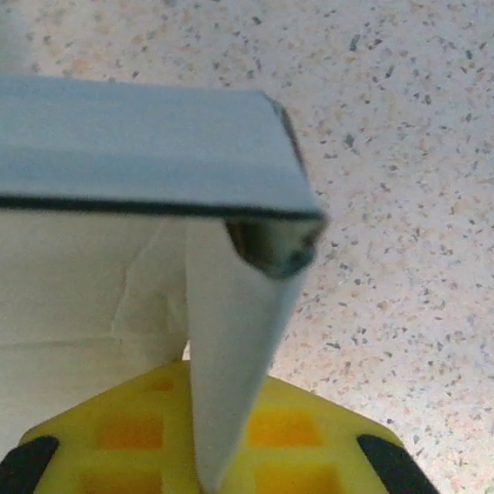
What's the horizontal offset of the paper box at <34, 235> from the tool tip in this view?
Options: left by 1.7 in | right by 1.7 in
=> left by 1.7 in
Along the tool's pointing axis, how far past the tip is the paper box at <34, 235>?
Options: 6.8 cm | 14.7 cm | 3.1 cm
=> 3.1 cm
